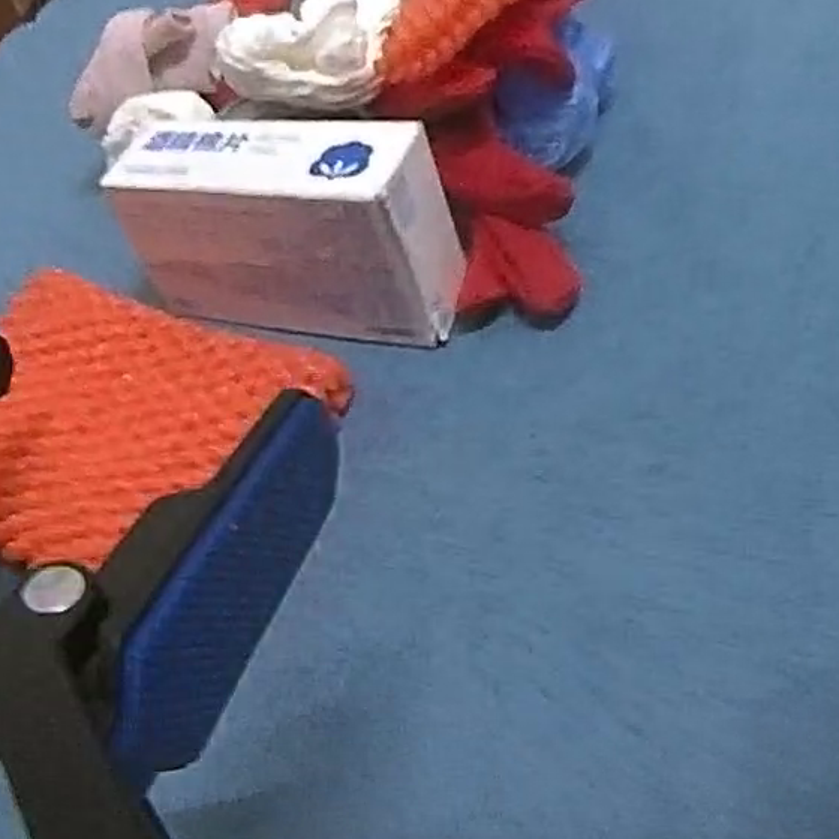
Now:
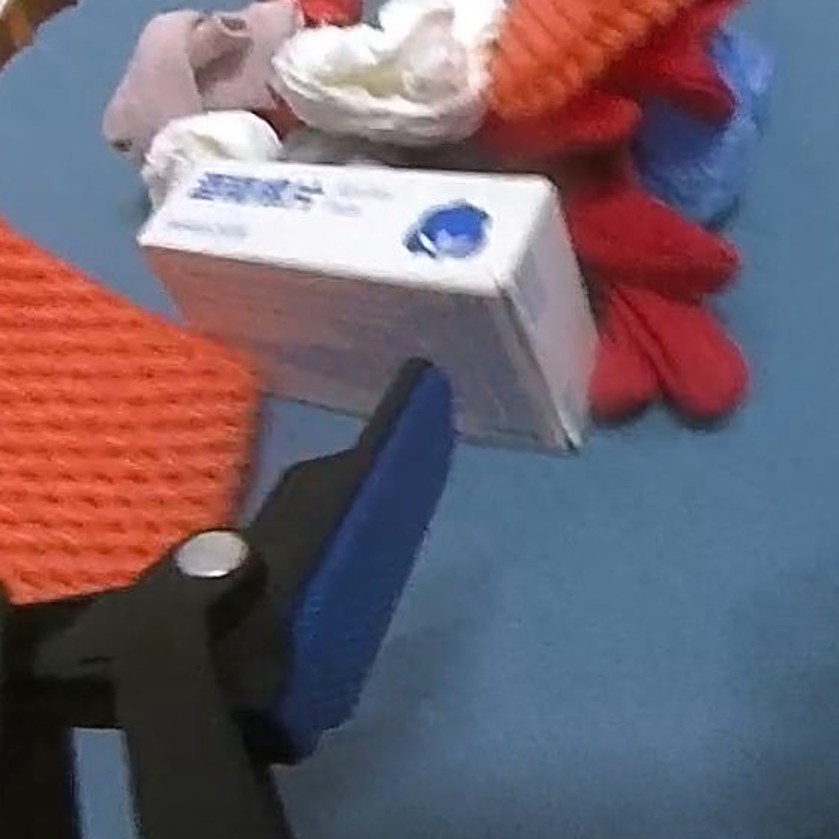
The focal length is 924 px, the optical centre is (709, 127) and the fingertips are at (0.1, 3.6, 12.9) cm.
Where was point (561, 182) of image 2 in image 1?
[432, 126]
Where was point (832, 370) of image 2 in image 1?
[652, 284]
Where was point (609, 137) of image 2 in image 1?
[470, 95]
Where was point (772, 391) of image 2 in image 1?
[601, 300]
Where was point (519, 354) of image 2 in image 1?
[394, 255]
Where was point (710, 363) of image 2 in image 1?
[551, 276]
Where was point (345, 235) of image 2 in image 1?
[263, 168]
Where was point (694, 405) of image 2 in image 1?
[537, 309]
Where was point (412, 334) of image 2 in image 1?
[313, 245]
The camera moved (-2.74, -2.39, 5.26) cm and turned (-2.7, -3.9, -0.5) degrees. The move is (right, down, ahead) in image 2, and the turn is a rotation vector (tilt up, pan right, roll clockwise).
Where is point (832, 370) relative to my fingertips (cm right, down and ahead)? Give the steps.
Same point in image 1: (652, 284)
Lens distortion: small
Corrected for the turn = (652, 284) rotated by (2.7, 3.9, 0.5) degrees = (714, 239)
Parallax in y = 239 - 370 = -131 px
Pixels from centre = 239 - 127 = 112 px
Depth = (focal length * move down - pixels from centre * move ahead) / parallax = (924 * (-2.39) - 112 * 5.26) / (-131) = (-2208.36 - 589.12) / (-131) = -2797.48 / (-131) = 21.4 cm
Right of the camera ≈ 2.9 cm
Down from the camera ≈ 5.8 cm
Offset = (right, down, depth) - fingertips = (2.9, 5.8, 21.4) - (0.1, 3.6, 12.9) = (2.8, 2.2, 8.5) cm
If I closed now, would that point be between the fingertips? no
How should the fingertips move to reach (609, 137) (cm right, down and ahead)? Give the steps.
Same point in image 1: (470, 95)
Lens distortion: small
Corrected for the turn = (470, 95) rotated by (2.7, 3.9, 0.5) degrees = (536, 50)
Parallax in y = 50 - 137 = -87 px
Pixels from centre = 50 - 127 = -77 px
Depth = (focal length * move down - pixels from centre * move ahead) / parallax = (924 * (-2.39) - (-77) * 5.26) / (-87) = (-2208.36 - (-405.02)) / (-87) = -1803.34 / (-87) = 20.7 cm
Right of the camera = (x - centre x) * depth / focal length = (609 - 709) * 20.7 / 924 = -2.2 cm
Down from the camera = (y - centre y) * depth / focal length = (137 - 127) * 20.7 / 924 = 0.2 cm
Offset = (right, down, depth) - fingertips = (-2.2, 0.2, 20.7) - (0.1, 3.6, 12.9) = (-2.3, -3.4, 7.8) cm
If I closed now, would that point be between the fingertips? no
